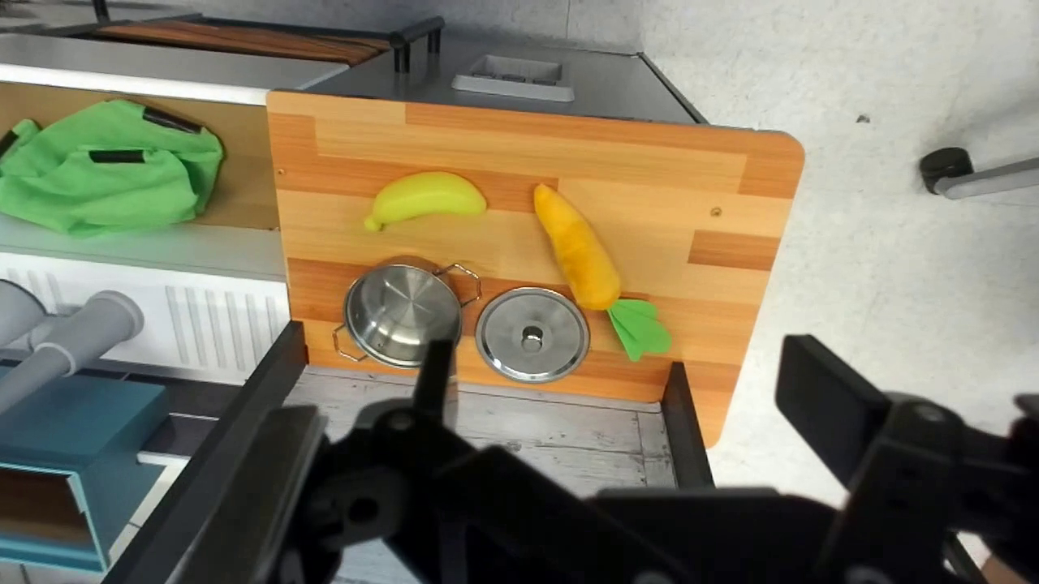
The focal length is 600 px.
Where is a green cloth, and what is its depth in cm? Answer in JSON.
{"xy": [84, 197], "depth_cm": 57.0}
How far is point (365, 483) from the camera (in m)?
0.111
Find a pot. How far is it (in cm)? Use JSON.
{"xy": [402, 305], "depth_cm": 51.4}
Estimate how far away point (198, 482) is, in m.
0.399
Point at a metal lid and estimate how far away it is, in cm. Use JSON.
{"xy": [532, 327], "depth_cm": 51.0}
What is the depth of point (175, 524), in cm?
37.4
